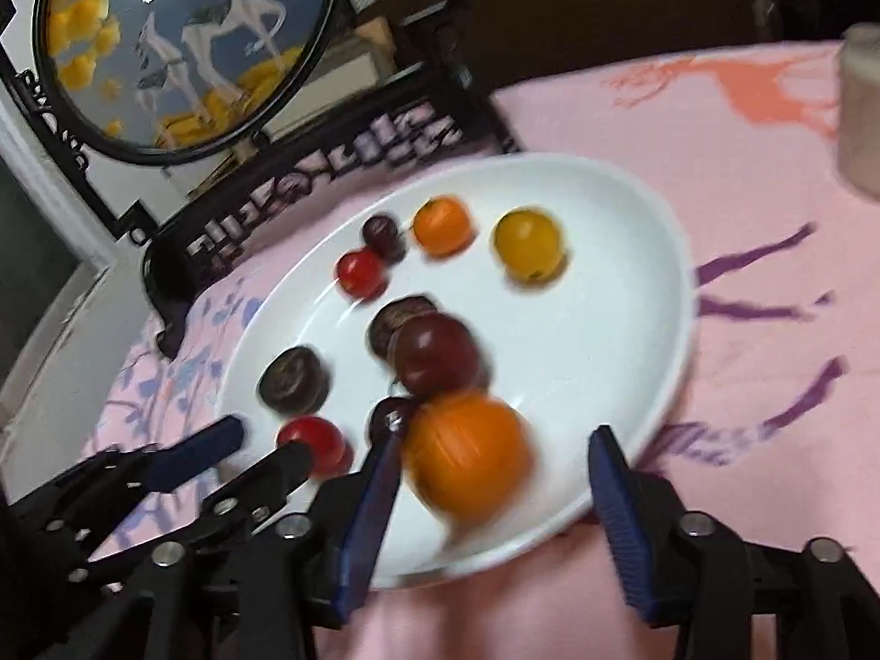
Where along the depth axis is the white plate, counting from the camera (inches)?
7.6

What's the minimum gripper opening that fits around the large orange seen at (468, 455) (inches)?
1.6

Tell me the distance from the camera to the dark brown round fruit seen at (436, 355). (in inches)
7.1

